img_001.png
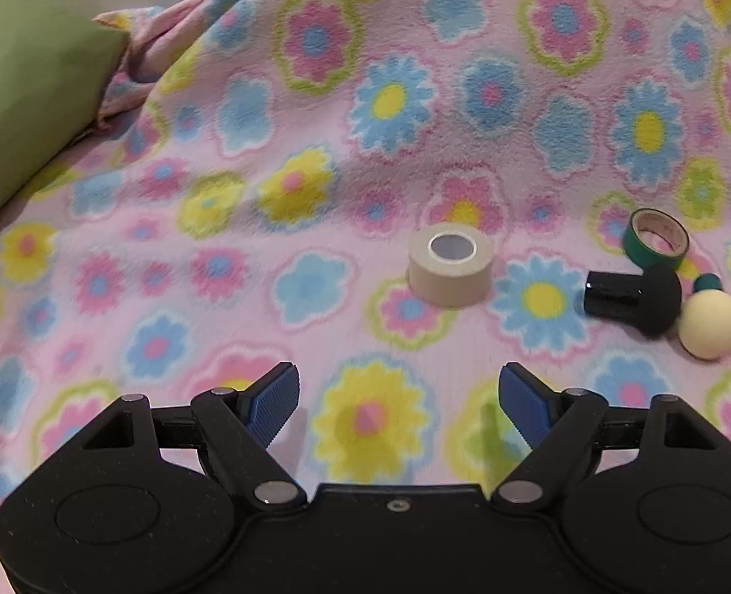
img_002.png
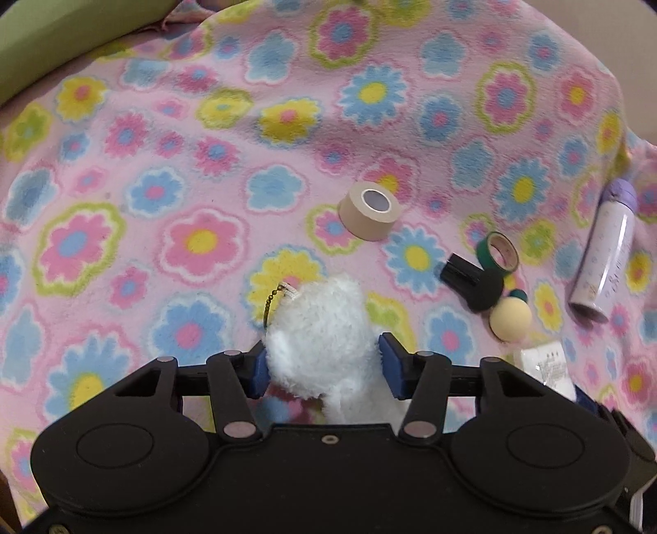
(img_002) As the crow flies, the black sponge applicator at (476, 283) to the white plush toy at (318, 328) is 16.3 cm.
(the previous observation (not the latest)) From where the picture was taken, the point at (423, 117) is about 24.7 cm away.
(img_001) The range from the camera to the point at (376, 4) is 23.6 cm.
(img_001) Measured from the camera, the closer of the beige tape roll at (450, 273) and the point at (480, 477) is the point at (480, 477).
